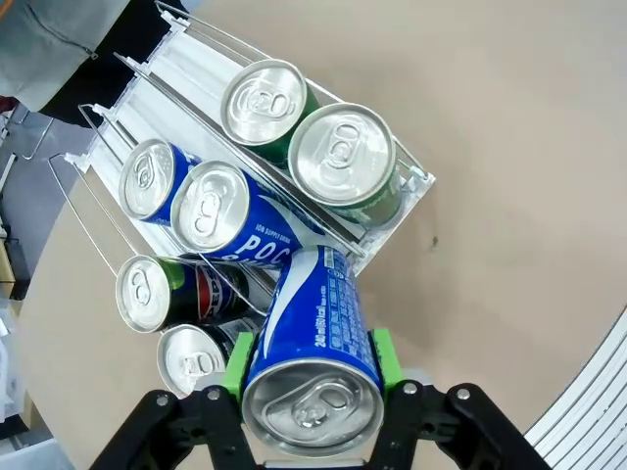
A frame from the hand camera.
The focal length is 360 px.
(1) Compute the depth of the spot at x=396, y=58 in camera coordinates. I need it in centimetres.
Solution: 30.6 centimetres
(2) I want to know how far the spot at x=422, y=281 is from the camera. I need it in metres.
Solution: 0.287 metres
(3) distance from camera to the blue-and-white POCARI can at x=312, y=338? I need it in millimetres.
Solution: 114 millimetres
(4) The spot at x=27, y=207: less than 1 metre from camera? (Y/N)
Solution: N
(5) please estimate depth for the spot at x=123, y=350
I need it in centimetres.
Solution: 37.1 centimetres
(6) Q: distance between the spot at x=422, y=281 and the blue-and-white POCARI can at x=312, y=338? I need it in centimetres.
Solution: 19.6 centimetres
